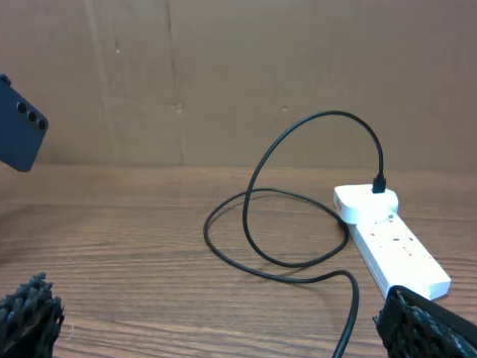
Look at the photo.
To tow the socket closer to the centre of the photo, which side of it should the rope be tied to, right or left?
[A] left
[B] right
[A] left
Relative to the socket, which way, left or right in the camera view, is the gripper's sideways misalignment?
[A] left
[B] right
[A] left
